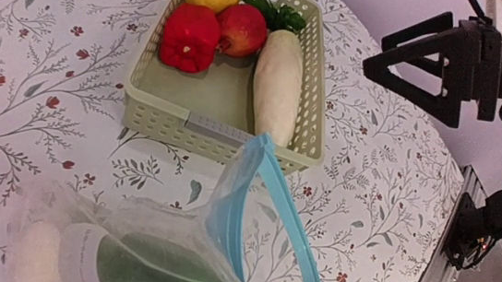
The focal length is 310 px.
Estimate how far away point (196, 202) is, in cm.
32.5
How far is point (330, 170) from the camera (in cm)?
43.2
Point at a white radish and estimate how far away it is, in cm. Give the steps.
Location: (280, 66)
Edge pixels: (253, 85), (300, 89)
Apparent span = sqrt((300 - 253)**2 + (89 - 85)**2) = 47 px
True span ~ 5.8 cm
Distance from the camera = focal length * true span / apparent span = 310 * 5.8 / 47 = 38.3 cm
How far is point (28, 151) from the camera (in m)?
0.26
